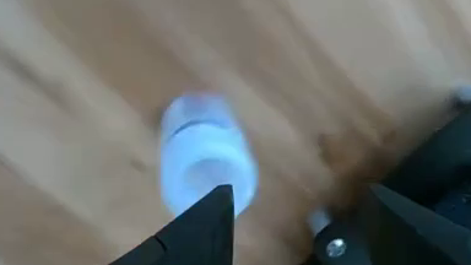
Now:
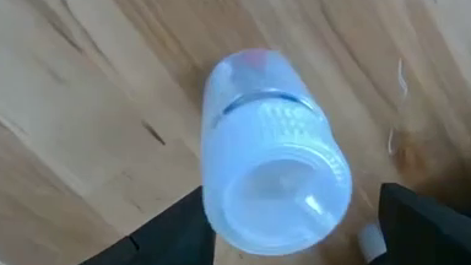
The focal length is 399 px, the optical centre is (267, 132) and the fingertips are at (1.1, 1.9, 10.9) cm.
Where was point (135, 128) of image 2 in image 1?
[117, 160]
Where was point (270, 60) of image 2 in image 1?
[205, 97]
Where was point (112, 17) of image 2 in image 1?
[94, 85]
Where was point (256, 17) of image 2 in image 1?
[196, 70]
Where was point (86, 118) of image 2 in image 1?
[80, 158]
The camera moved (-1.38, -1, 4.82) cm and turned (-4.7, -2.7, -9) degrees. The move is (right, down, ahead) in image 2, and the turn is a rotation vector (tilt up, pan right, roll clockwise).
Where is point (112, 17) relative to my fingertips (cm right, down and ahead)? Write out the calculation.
Match in image 1: (94, 85)
Lens distortion: small, but the parallax is too slight for a reliable depth
Depth ≈ 12.0 cm
Right of the camera = (x - centre x) * depth / focal length = (112 - 267) * 12.0 / 399 = -4.7 cm
Down from the camera = (y - centre y) * depth / focal length = (17 - 132) * 12.0 / 399 = -3.5 cm
From the fingertips = (right, down, depth) - fingertips = (-4.7, -3.5, 12.0) - (1.1, 1.9, 10.9) = (-5.8, -5.4, 1.1) cm
Between the fingers? no
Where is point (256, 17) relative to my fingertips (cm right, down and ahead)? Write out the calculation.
Match in image 1: (196, 70)
Lens distortion: small
Without the rotation = (196, 70) rotated by (4.7, 2.7, 9) degrees = (227, 28)
Parallax in x = 227 - 256 = -29 px
Pixels from centre = 227 - 267 = -40 px
Depth = (focal length * move right - pixels from centre * move ahead) / parallax = (399 * (-1.38) - (-40) * 4.82) / (-29) = (-550.62 - (-192.8)) / (-29) = -357.82 / (-29) = 12.3 cm
Right of the camera = (x - centre x) * depth / focal length = (256 - 267) * 12.3 / 399 = -0.3 cm
Down from the camera = (y - centre y) * depth / focal length = (17 - 132) * 12.3 / 399 = -3.5 cm
From the fingertips = (right, down, depth) - fingertips = (-0.3, -3.5, 12.3) - (1.1, 1.9, 10.9) = (-1.4, -5.4, 1.4) cm
Between the fingers? no
